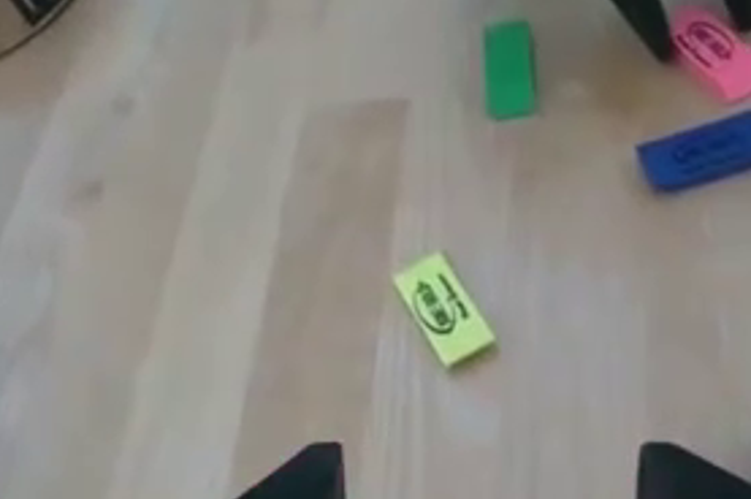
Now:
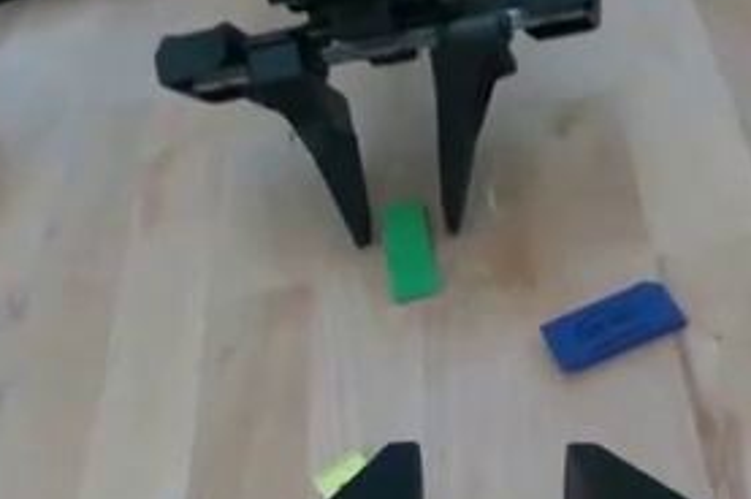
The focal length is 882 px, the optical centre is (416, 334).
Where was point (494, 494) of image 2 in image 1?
[571, 303]
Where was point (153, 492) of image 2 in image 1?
[237, 280]
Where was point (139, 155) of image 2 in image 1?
out of view
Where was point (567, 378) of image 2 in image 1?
[659, 198]
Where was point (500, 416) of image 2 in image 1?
[584, 230]
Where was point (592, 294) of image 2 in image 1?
[693, 120]
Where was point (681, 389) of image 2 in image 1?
out of view
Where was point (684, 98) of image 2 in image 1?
out of view
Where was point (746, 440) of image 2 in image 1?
out of view
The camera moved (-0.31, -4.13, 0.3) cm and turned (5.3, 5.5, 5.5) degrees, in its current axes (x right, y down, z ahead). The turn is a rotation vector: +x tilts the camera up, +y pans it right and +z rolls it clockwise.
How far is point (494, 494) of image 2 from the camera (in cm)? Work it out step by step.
Same point in image 1: (571, 303)
Lens distortion: small
With the camera's turn undone = (571, 303) rotated by (-5.3, -5.5, -5.5) degrees = (485, 374)
Parallax in y = 374 − 494 = -120 px
Pixels from centre = 374 − 334 = 40 px
Depth = (focal length × move down − pixels from centre × move ahead) ÷ parallax = (882 × (-4.13) − 40 × 0.3) ÷ (-120) = (-3642.66 − 12) ÷ (-120) = -3654.66 ÷ (-120) = 30.5 cm
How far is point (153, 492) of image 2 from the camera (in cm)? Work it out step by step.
Same point in image 1: (237, 280)
Lens distortion: small
With the camera's turn undone = (237, 280) rotated by (-5.3, -5.5, -5.5) degrees = (146, 383)
Parallax in y = 383 − 492 = -109 px
Pixels from centre = 383 − 334 = 49 px
Depth = (focal length × move down − pixels from centre × move ahead) ÷ parallax = (882 × (-4.13) − 49 × 0.3) ÷ (-109) = (-3642.66 − 14.7) ÷ (-109) = -3657.36 ÷ (-109) = 33.6 cm
